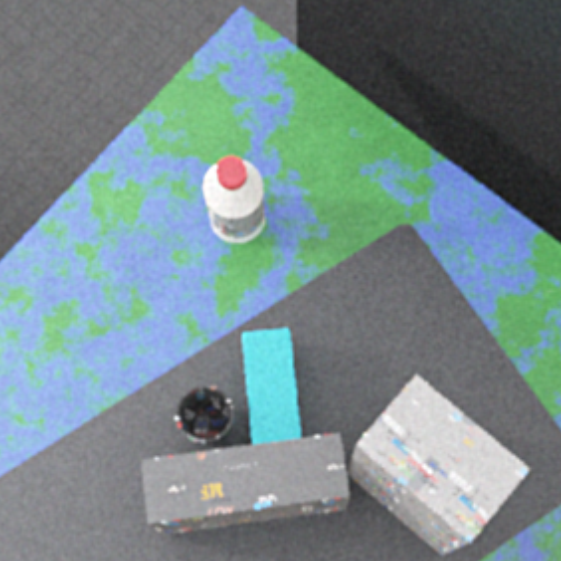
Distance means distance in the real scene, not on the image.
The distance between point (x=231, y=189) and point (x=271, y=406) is 20.9 centimeters.
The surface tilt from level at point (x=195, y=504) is 0°.
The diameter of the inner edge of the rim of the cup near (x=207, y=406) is 5.0 centimeters.
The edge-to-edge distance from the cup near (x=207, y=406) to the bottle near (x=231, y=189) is 16.7 centimeters.
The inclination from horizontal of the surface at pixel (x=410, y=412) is 0°.
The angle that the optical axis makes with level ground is 73°.
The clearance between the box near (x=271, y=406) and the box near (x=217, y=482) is 0.8 centimeters.
